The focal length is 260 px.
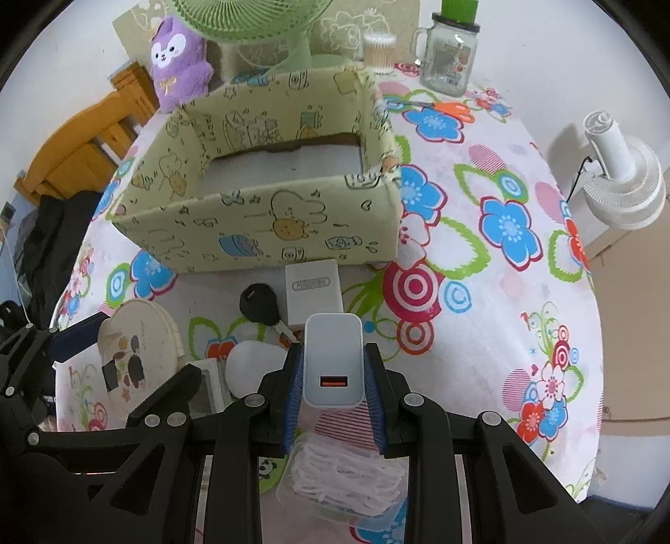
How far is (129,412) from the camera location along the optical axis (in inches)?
4.04

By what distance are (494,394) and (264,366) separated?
18.2cm

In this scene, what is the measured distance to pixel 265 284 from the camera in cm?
20.7

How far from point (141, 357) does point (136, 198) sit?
0.123 meters

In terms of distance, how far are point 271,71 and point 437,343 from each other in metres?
0.476

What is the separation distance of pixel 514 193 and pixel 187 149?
1.171 ft

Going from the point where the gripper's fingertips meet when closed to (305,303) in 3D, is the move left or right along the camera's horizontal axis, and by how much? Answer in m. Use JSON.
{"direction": "left", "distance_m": 0.021}

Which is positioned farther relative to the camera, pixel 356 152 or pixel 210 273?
pixel 356 152

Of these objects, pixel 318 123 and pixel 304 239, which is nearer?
pixel 304 239

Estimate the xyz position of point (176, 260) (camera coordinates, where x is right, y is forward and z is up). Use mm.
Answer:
(-131, 186, 22)

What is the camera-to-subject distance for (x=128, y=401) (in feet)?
0.343

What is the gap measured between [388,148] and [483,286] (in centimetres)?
14.3

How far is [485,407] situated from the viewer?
16.3 centimetres

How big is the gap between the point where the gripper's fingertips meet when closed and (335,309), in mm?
51

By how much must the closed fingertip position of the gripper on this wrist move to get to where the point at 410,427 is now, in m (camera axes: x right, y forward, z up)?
(0.022, -0.063, -0.006)

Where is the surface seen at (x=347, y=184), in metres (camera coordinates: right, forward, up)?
(0.007, 0.118, 0.049)

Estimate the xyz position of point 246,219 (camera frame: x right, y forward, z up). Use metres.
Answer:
(-0.049, 0.137, 0.038)

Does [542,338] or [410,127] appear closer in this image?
[542,338]

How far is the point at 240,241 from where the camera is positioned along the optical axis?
162mm

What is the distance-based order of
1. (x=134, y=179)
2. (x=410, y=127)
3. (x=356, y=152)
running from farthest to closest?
1. (x=410, y=127)
2. (x=356, y=152)
3. (x=134, y=179)

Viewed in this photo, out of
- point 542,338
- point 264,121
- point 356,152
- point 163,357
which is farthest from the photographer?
point 356,152

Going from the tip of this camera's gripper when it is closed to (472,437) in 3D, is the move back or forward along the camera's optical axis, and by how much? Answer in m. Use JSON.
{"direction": "back", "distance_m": 0.071}

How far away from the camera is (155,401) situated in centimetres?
8.4

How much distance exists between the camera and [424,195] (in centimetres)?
23.0

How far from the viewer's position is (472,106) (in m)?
0.287

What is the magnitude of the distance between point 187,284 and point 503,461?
256 millimetres

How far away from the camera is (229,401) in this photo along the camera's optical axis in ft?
0.554
